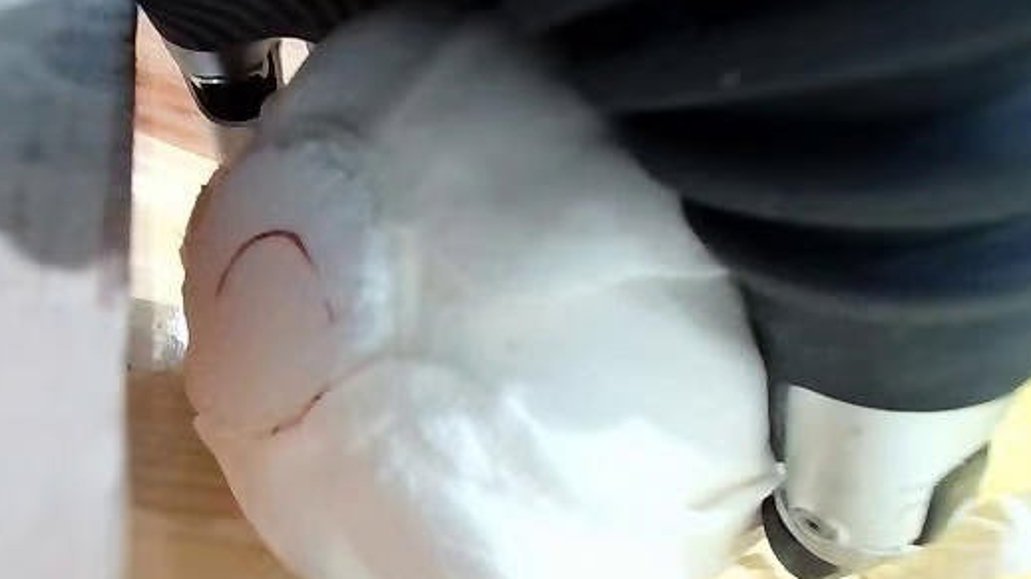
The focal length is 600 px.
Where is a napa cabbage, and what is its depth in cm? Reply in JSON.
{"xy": [462, 341], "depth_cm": 6.8}
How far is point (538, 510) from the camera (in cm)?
7.0
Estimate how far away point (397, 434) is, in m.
0.07
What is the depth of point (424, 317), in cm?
6.8
